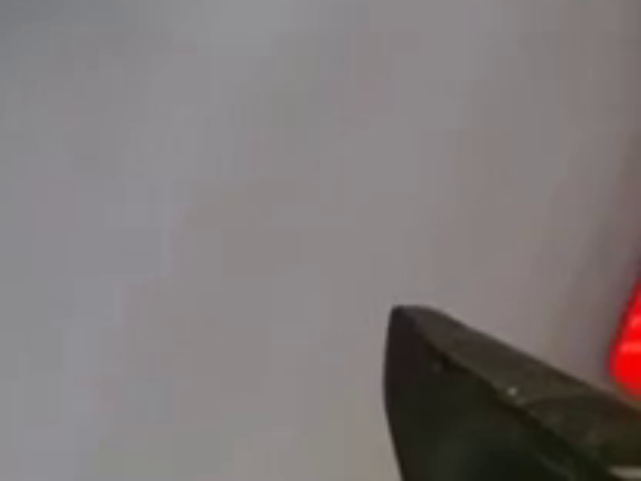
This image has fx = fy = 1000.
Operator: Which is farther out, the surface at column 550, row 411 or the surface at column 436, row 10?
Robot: the surface at column 436, row 10
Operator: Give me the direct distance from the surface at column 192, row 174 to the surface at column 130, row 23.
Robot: 3.8 cm
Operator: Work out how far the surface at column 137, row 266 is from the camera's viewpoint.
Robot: 22.3 cm
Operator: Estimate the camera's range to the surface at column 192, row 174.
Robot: 23.0 cm
